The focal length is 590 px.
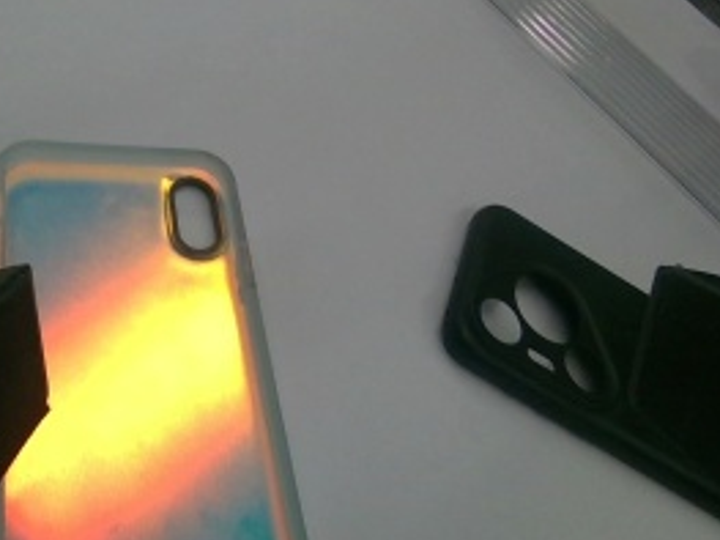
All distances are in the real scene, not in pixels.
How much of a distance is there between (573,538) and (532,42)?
0.877ft

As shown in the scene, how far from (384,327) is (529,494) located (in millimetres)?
70

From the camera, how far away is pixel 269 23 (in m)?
0.26

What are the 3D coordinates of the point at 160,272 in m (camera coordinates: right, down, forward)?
(-0.062, 0.001, 0.177)

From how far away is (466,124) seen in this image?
0.945 feet

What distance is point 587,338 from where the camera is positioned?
0.23 m

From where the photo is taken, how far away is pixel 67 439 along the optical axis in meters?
0.14

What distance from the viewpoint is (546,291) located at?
0.24m

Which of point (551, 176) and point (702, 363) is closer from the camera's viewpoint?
point (702, 363)

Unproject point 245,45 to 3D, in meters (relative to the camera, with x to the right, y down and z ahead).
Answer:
(-0.049, -0.096, 0.248)

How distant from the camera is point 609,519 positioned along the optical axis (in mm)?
208

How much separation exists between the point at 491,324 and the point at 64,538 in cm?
15.1

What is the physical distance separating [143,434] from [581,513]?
5.65 inches

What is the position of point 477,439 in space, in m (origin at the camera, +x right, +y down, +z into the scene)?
(0.037, 0.055, 0.200)

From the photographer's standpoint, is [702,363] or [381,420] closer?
[702,363]

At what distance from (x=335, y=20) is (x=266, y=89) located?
0.226 feet

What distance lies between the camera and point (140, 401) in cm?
15.4

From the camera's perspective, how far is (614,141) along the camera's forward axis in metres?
0.34

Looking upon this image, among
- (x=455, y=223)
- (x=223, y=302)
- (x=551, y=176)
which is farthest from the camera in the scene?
(x=551, y=176)

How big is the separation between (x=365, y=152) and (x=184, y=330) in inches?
4.50

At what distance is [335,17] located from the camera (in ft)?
0.94

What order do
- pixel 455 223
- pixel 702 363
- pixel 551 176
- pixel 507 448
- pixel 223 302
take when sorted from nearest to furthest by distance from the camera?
pixel 702 363, pixel 223 302, pixel 507 448, pixel 455 223, pixel 551 176
